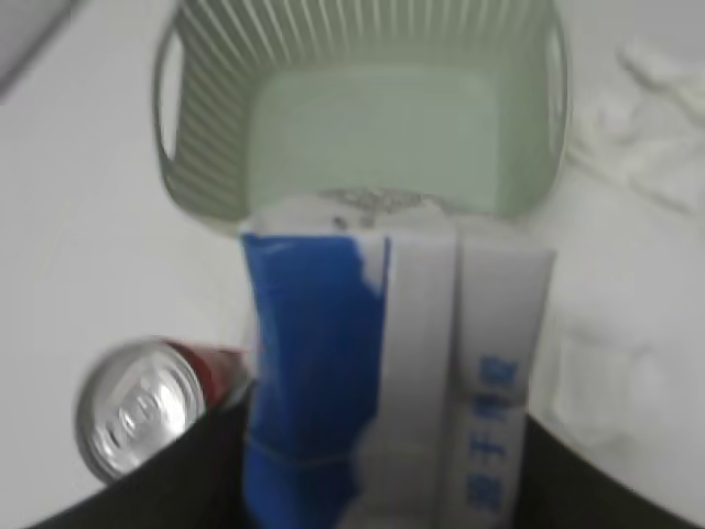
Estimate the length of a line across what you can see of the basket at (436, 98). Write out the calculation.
Actual size ≈ 29.5 cm
Opposite edges: (154, 112), (568, 112)
Size in pixels = 568 - 154 = 414 px
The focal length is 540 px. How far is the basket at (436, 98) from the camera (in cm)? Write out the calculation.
Distance = focal length · actual size / size in pixels = 540 · 29.5 / 414 = 38.5 cm
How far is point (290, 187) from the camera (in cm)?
38.9
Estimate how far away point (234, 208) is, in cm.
38.3
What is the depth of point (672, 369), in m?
0.332
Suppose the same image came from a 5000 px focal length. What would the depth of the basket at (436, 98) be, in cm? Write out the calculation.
Distance = focal length · actual size / size in pixels = 5000 · 29.5 / 414 = 356.3 cm
